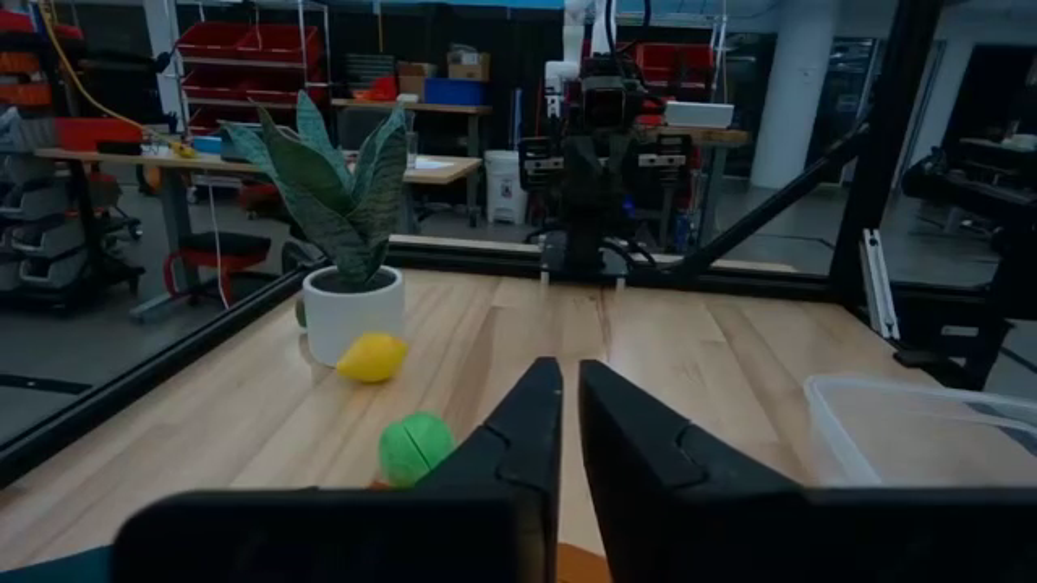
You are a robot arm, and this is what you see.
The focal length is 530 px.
If this image loads line by line from the top down, which of the spiky potted plant or the yellow lemon appears on screen first? -> The spiky potted plant
If arms enter from the left and right edges of the photo and the nearer arm always does the grasp, should the left arm take the spiky potted plant? -> Yes
In pixel coordinates with the origin at the top-left and y increasing downward, which has the larger y value: the green fruit @ [415, 444] or the spiky potted plant? -> The green fruit
